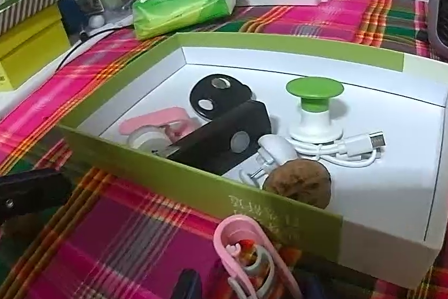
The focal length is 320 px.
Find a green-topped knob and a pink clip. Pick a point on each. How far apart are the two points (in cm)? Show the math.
Green-topped knob: pixel (313, 92), depth ≈ 17.2 cm
Pink clip: pixel (237, 229), depth ≈ 13.5 cm
Difference across the image ≈ 8.3 cm
Depth difference = 17.2 − 13.5 = 3.7 cm
Total distance = √(difference across the image² + depth difference²) = √(8.3² + 3.7²) = 9.1 cm
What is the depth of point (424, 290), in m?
0.121
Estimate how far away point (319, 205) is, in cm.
14.0
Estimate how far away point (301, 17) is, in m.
0.355
